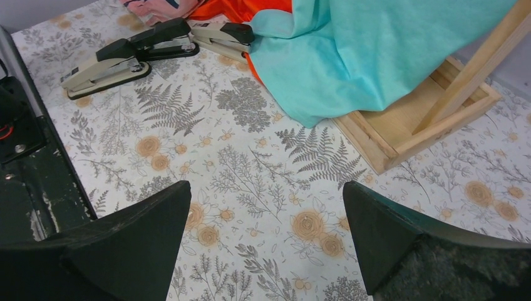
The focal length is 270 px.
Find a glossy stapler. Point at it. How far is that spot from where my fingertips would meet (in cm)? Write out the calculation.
Where the fingertips would meet: at (266, 187), depth ≈ 14.9 cm
Glossy stapler: at (118, 65), depth ≈ 49.9 cm
Forward = object depth - fingertip depth = 49.9 - 14.9 = 35.0 cm
Right of the fingertips ≈ -27.7 cm
Down from the fingertips ≈ -18.2 cm
Straight-line distance = √(forward² + right² + down²) = √(35.0² + (-27.7)² + (-18.2)²) = 48.2 cm
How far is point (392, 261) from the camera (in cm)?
9.1
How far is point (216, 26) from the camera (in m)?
0.52
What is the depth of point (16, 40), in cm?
59.1
